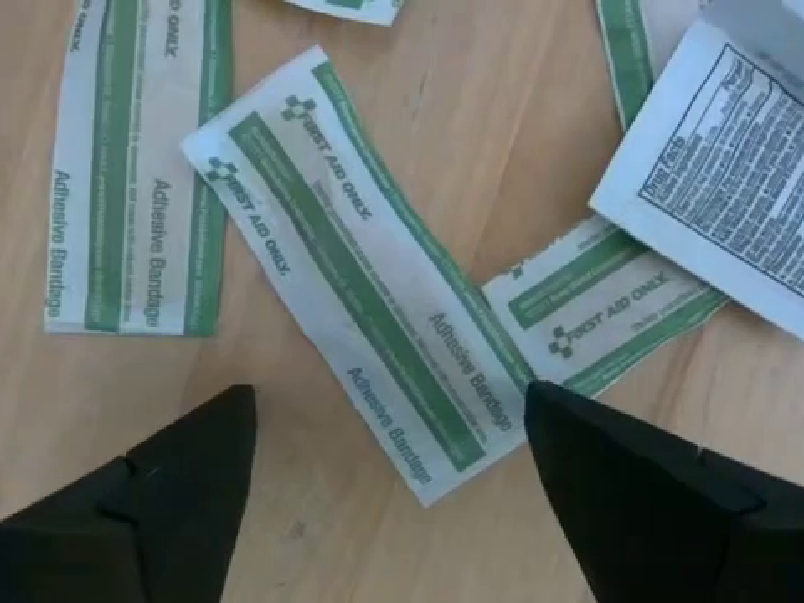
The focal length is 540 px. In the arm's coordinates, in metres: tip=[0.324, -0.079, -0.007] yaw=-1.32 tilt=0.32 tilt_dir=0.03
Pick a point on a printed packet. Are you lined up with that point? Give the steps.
Printed packet: at (751, 151)
Going straight down, the gripper lands at: (386, 401)
Error right in the picture ≈ 0.072 m
Error up in the picture ≈ 0.051 m
Picture right, in the arm's axes = (cos(yaw), sin(yaw)) = (cos(-1.32), sin(-1.32)) = (0.248, -0.969)
Picture up, in the arm's axes = (-sin(yaw), cos(yaw)) = (0.969, 0.248)
Move = error right × picture right + error up × picture up = 0.072 × (0.248, -0.969) + 0.051 × (0.969, 0.248) = (0.067, -0.057) m
New position = tip + move = (0.324, -0.079) + (0.067, -0.057) = (0.391, -0.136) m
Length of the move = √(0.067² + (-0.057)²) = 0.088 m
Lined up (within 0.02 m)? 0.088 ≥ 0.02, so no
